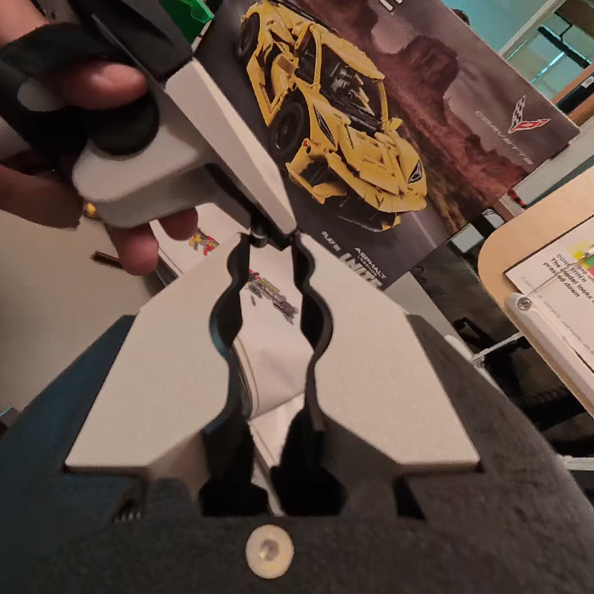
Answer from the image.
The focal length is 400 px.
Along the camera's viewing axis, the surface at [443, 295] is 286.0 cm out.
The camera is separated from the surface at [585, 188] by 40.2 cm.
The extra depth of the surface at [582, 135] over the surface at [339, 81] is 269.3 cm.
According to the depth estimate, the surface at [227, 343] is 10.7 cm from the camera.
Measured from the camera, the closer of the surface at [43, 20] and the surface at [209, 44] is the surface at [43, 20].
